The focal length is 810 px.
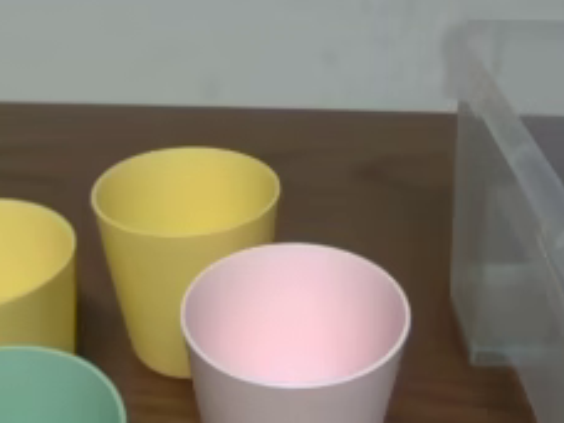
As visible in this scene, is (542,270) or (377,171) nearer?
(542,270)

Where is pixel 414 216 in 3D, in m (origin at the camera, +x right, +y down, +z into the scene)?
(0.079, 0.003, 0.477)

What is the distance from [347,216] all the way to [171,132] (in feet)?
0.52

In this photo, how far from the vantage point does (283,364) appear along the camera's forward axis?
1.029 feet

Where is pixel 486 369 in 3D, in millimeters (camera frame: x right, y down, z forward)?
(94, 73, 363)

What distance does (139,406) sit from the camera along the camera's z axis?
1.116ft

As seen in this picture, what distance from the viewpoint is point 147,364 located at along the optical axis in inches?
14.21

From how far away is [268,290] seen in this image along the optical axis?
0.984 feet

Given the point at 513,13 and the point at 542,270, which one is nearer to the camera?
the point at 542,270

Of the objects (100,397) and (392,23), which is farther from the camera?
(392,23)

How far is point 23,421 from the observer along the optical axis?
0.26 m

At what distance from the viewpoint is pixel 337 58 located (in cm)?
58.1

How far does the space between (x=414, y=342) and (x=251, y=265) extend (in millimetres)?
120

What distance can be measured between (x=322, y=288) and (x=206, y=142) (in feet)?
0.92

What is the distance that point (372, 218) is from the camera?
473mm

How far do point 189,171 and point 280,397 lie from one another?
153mm

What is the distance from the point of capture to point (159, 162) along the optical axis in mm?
361

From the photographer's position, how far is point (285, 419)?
24.2 centimetres

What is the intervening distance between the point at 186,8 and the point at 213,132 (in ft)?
0.29

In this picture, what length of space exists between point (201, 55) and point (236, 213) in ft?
0.83

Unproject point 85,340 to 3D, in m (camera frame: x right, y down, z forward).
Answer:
(-0.091, 0.060, 0.376)
